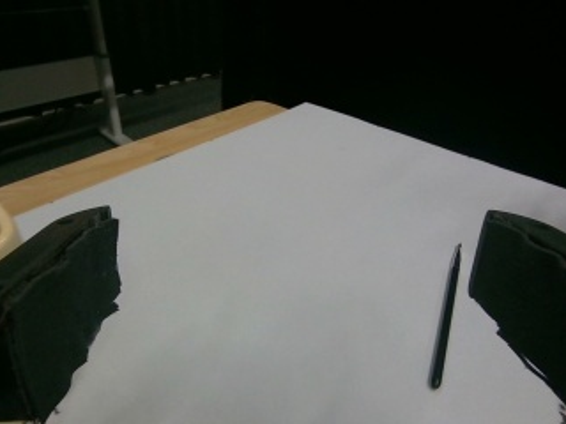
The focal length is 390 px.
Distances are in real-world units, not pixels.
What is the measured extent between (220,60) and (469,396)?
106.26 inches

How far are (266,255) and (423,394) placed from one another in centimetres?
14.7

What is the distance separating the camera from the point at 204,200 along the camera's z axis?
0.368m

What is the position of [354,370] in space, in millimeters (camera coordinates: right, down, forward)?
(43, 97, 238)

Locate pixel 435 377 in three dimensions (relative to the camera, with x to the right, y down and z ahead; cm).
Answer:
(9.2, 10.0, 23.6)

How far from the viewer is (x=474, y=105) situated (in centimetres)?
86.3

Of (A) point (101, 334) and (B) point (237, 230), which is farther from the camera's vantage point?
(B) point (237, 230)

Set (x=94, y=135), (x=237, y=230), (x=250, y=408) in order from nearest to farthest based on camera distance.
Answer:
(x=250, y=408) → (x=237, y=230) → (x=94, y=135)

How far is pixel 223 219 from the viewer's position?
1.136 feet

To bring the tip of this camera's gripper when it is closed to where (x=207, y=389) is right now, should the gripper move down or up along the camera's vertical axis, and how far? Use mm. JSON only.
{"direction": "down", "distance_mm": 94}

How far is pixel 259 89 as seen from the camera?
1471 millimetres

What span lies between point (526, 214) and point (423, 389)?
24.9cm

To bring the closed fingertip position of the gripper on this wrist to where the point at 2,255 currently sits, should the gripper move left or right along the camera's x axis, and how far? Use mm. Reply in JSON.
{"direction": "left", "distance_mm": 111}

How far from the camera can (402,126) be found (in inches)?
40.50

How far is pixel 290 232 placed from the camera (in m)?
0.341

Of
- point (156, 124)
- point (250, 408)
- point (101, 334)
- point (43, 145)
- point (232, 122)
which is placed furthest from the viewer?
point (156, 124)

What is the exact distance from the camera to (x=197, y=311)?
26.1cm

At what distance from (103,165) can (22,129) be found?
175.4 centimetres

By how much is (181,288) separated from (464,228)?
26.2 cm

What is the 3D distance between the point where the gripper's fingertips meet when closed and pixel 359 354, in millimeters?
164

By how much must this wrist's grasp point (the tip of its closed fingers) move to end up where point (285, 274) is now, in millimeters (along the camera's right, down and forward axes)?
(-1, 41, 183)

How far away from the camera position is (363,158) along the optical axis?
0.466 m

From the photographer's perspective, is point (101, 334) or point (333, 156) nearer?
point (101, 334)

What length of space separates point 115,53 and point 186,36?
48.1 centimetres

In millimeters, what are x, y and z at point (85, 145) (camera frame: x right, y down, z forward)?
(-913, -307, 1715)

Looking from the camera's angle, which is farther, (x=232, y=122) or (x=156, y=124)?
(x=156, y=124)

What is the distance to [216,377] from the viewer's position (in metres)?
0.224
